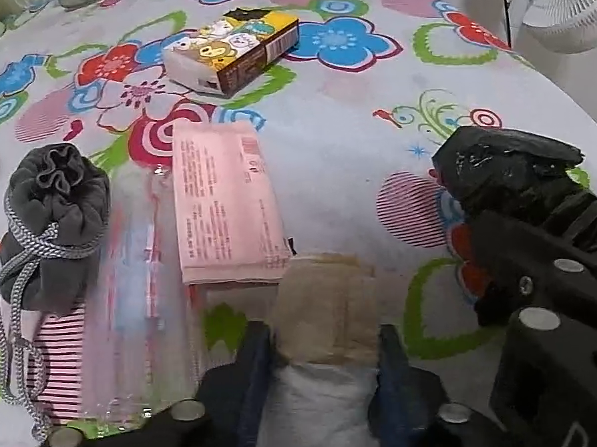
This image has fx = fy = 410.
The pink packet is roughly 3.8 centimeters across.
From where the picture was taken, the pink packet is about 14.2 centimeters away.
